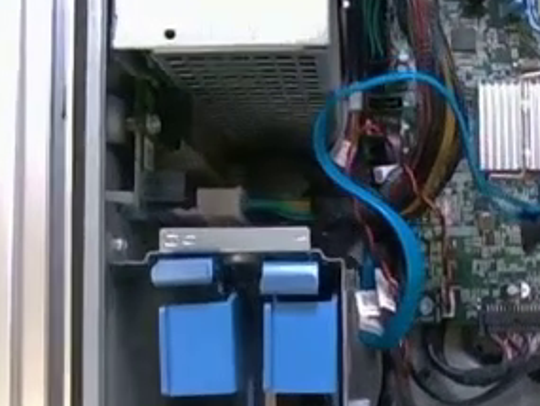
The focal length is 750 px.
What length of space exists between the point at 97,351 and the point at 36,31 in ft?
0.780

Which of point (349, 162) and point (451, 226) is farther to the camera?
point (451, 226)

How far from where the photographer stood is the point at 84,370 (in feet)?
0.686

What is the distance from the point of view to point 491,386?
337 millimetres

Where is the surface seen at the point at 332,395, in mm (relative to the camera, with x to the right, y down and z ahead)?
(18, 56, 216)

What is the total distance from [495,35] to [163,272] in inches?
8.67

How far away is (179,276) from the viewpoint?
215mm

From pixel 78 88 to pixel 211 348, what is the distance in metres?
0.081

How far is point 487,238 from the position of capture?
0.343m

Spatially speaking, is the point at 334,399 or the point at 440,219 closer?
the point at 334,399

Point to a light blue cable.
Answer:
(408,249)

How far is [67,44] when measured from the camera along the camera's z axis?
39.7 centimetres

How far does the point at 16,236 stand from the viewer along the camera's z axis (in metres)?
0.383

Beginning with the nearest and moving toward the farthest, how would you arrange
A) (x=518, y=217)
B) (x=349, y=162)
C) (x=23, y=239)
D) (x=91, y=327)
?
(x=91, y=327) → (x=349, y=162) → (x=518, y=217) → (x=23, y=239)

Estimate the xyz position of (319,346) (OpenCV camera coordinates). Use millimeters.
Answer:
(14, 41, 213)

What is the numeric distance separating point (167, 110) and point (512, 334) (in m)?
0.187

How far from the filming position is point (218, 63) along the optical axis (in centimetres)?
23.1

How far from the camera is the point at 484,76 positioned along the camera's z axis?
35.3cm
